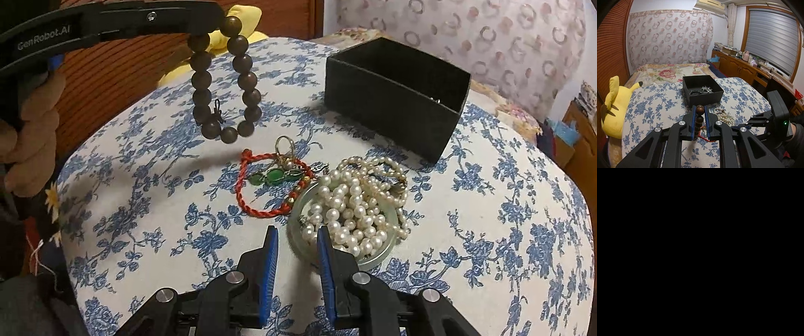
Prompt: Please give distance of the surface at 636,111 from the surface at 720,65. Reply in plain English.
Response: Close to 206.7 cm.

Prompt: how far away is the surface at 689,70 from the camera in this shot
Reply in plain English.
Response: Depth: 125.8 cm.

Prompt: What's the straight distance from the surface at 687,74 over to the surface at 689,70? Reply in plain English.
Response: It's about 16.9 cm.

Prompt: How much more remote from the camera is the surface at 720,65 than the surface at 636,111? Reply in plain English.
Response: Approximately 179.9 cm.

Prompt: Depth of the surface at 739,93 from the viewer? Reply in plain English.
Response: Around 38.2 cm.

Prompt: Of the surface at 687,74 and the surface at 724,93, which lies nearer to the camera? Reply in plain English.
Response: The surface at 724,93 is the nearer one.

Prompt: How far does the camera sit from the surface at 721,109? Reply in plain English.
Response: I'd estimate 28.2 cm.

